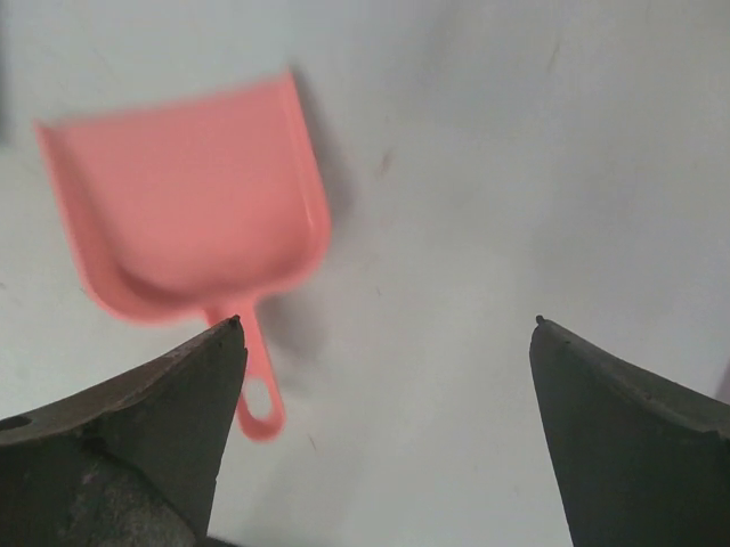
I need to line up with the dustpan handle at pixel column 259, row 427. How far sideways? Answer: 8.3 centimeters to the left
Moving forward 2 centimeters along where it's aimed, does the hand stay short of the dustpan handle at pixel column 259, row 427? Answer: yes
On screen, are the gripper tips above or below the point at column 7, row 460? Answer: above
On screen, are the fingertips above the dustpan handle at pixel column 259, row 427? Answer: yes
